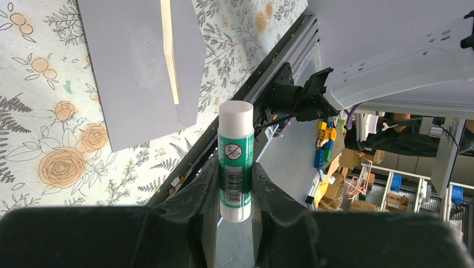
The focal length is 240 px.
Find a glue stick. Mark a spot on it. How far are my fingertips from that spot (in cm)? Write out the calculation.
Where the fingertips would meet: pixel (234, 166), depth ≈ 14.9 cm
Glue stick: pixel (236, 110), depth ≈ 11.9 cm
Forward = object depth - fingertip depth = 11.9 - 14.9 = -3.0 cm
Right of the fingertips ≈ 0.1 cm
Down from the fingertips ≈ -3.2 cm
Distance = sqrt(forward^2 + right^2 + down^2) = sqrt((-3.0)^2 + 0.1^2 + (-3.2)^2) = 4.4 cm
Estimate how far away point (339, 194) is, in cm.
335.3
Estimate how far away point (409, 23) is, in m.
0.57
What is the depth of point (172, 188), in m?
0.36
